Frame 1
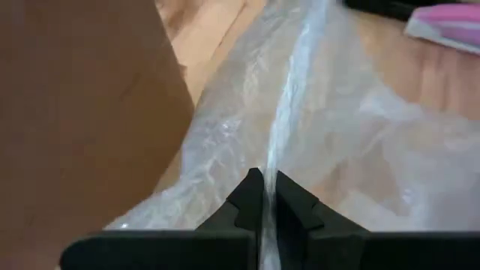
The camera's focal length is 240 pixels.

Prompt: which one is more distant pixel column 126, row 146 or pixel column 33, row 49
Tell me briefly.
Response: Looks like pixel column 126, row 146.

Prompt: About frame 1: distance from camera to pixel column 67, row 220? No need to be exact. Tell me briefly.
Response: Pixel column 67, row 220 sits about 23cm away.

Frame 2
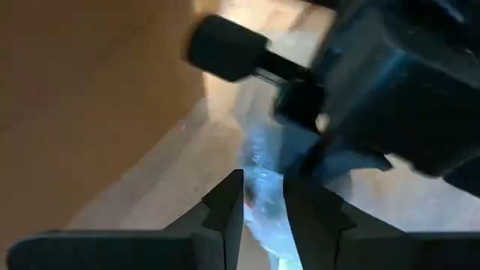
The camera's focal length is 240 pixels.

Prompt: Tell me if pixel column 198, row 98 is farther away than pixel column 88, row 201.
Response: Yes.

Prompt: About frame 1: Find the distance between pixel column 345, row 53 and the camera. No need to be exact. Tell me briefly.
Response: 47cm, roughly.

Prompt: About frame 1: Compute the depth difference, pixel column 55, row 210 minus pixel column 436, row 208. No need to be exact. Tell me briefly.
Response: That's about -13cm.

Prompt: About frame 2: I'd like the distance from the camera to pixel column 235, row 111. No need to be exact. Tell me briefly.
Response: Roughly 34cm from the viewpoint.

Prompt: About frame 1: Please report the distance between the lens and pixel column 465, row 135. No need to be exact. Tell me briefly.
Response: Roughly 39cm.

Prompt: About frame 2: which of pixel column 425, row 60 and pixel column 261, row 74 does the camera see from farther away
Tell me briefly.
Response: It's pixel column 261, row 74.

